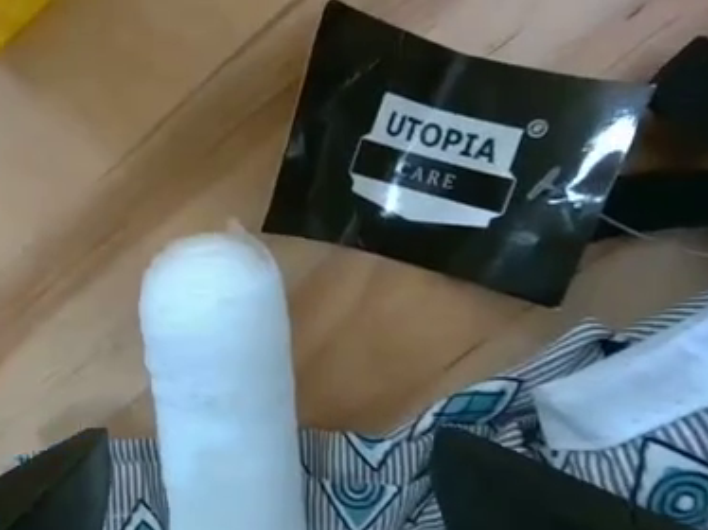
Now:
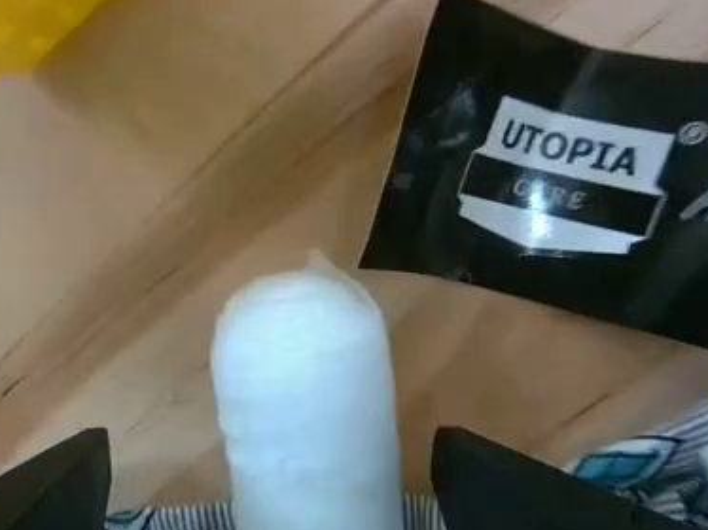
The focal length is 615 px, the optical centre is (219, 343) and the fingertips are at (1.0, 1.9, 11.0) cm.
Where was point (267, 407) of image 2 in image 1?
[183, 346]
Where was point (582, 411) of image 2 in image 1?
[458, 358]
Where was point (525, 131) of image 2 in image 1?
[406, 122]
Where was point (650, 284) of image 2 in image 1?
[503, 253]
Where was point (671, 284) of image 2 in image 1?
[519, 253]
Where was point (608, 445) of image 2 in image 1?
[469, 386]
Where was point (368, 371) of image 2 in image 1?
[263, 315]
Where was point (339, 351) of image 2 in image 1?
[238, 297]
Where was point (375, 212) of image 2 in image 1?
[274, 185]
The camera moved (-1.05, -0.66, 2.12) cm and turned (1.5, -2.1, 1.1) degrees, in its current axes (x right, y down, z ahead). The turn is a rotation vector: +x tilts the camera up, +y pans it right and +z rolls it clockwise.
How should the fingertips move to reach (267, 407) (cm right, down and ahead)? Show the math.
Same point in image 1: (183, 346)
Lens distortion: small
With the camera's turn undone = (183, 346) rotated by (-1.5, 2.1, -1.1) degrees = (206, 363)
Shift in x = 206 - 267 = -61 px
Pixels from centre = 206 - 219 = -13 px
Depth = (focal length × move right - pixels from centre × move ahead) / shift = (615 × (-1.05) - (-13) × 2.12) / (-61) = (-645.75 - (-27.56)) / (-61) = -618.19 / (-61) = 10.1 cm
Right of the camera = (x - centre x) × depth / focal length = (267 - 219) × 10.1 / 615 = 0.8 cm
Down from the camera = (y - centre y) × depth / focal length = (407 - 343) × 10.1 / 615 = 1.1 cm
From the fingertips = (right, down, depth) - fingertips = (0.8, 1.1, 10.1) - (1.0, 1.9, 11.0) = (-0.2, -0.8, -0.9) cm
If I closed now, would that point be between the fingertips? maybe
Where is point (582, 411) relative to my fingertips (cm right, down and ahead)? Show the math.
Same point in image 1: (458, 358)
Lens distortion: small
With the camera's turn undone = (458, 358) rotated by (-1.5, 2.1, -1.1) degrees = (485, 370)
Shift in x = 485 - 582 = -97 px
Pixels from centre = 485 - 219 = 266 px
Depth = (focal length × move right - pixels from centre × move ahead) / shift = (615 × (-1.05) - 266 × 2.12) / (-97) = (-645.75 - 563.92) / (-97) = -1209.67 / (-97) = 12.5 cm
Right of the camera = (x - centre x) × depth / focal length = (582 - 219) × 12.5 / 615 = 7.4 cm
Down from the camera = (y - centre y) × depth / focal length = (411 - 343) × 12.5 / 615 = 1.4 cm
From the fingertips = (right, down, depth) - fingertips = (7.4, 1.4, 12.5) - (1.0, 1.9, 11.0) = (6.4, -0.5, 1.5) cm
If I closed now, would that point be between the fingertips? no
